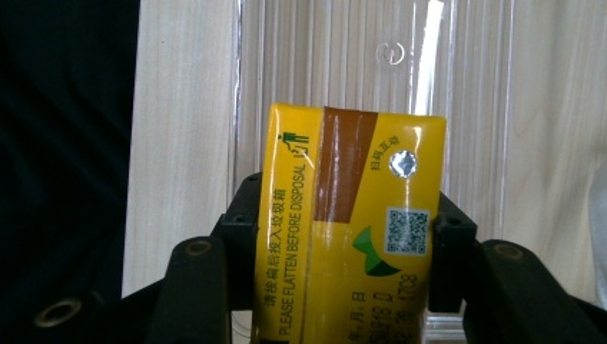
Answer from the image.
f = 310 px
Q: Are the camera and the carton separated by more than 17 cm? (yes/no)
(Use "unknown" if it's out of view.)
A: No.
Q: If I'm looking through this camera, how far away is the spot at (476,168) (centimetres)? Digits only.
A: 19.2
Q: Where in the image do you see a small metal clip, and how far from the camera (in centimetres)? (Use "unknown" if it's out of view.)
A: unknown
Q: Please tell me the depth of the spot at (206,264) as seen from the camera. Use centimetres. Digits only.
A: 6.3
